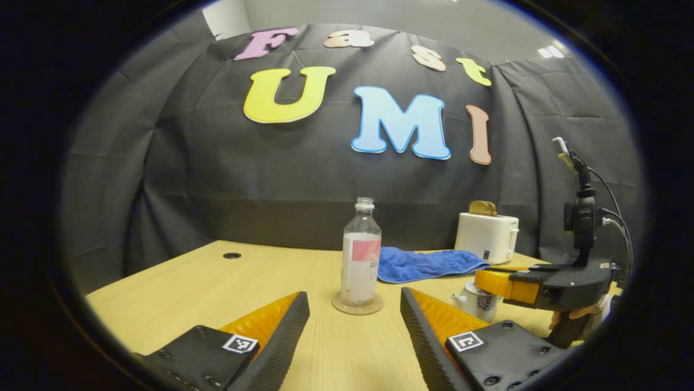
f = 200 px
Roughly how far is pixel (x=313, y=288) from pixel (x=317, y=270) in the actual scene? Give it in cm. approx 9.2 cm
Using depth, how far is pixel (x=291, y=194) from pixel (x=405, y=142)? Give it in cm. Straight line: 40.1 cm.
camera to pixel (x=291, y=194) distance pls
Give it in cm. About 56.2 cm from the camera.
